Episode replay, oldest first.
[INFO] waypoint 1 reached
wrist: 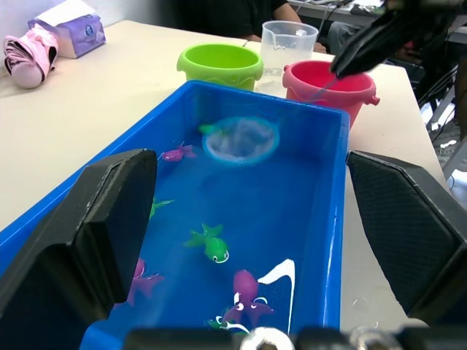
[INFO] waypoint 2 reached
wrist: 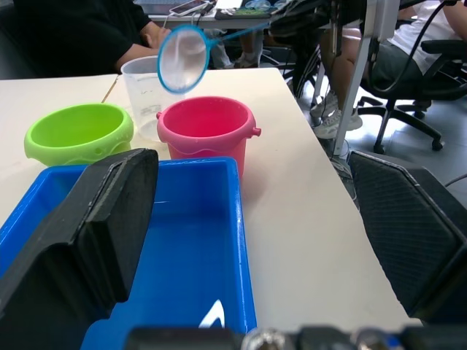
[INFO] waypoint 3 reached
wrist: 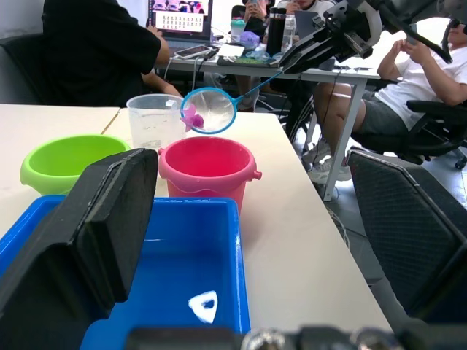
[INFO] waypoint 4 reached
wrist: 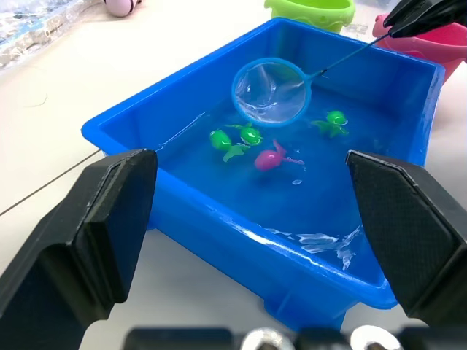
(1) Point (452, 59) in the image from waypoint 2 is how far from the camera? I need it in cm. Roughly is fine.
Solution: 119 centimetres
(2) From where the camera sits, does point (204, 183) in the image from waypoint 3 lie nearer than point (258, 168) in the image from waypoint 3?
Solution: yes
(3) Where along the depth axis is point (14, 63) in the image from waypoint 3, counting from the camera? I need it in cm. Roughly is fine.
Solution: 91 centimetres
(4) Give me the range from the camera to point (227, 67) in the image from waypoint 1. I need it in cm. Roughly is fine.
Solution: 43 centimetres
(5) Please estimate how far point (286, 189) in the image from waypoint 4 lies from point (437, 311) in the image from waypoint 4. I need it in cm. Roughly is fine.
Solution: 17 centimetres
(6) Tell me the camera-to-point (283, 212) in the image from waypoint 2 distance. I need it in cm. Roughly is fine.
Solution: 33 centimetres
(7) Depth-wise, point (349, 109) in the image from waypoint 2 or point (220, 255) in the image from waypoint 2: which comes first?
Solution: point (220, 255) in the image from waypoint 2
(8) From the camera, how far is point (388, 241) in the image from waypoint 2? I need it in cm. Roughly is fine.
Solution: 8 centimetres
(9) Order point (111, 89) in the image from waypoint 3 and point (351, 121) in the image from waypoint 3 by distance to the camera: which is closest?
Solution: point (111, 89) in the image from waypoint 3
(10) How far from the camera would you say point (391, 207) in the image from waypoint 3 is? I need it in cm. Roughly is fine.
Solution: 7 centimetres
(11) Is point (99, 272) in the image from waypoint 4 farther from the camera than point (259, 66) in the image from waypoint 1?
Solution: no
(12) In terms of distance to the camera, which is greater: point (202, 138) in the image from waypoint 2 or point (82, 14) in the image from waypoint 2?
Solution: point (82, 14) in the image from waypoint 2
